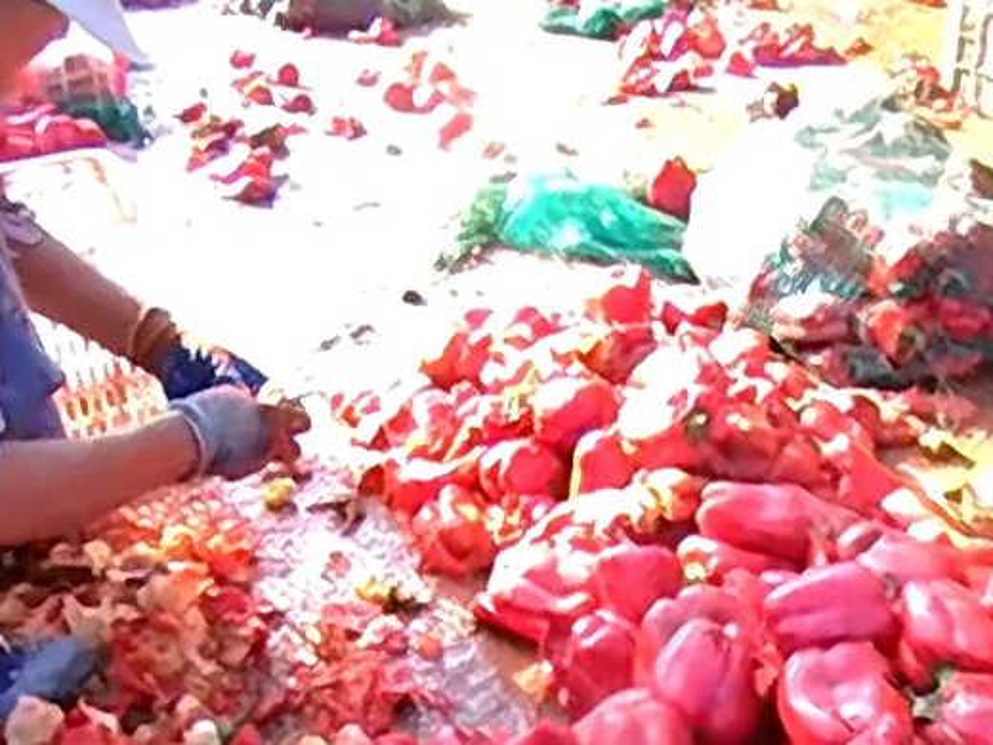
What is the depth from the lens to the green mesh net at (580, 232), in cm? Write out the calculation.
Edges: (438, 259), (693, 276)
Physical span across the line of sight ≈ 28.4 cm
Apparent span = √((693 - 438)² + (276 - 259)²) = 256 px
Focal length ≈ 1240 px
Distance from the camera = focal length · physical span / apparent span = 1240 · 28.4 / 256 = 137.6 cm
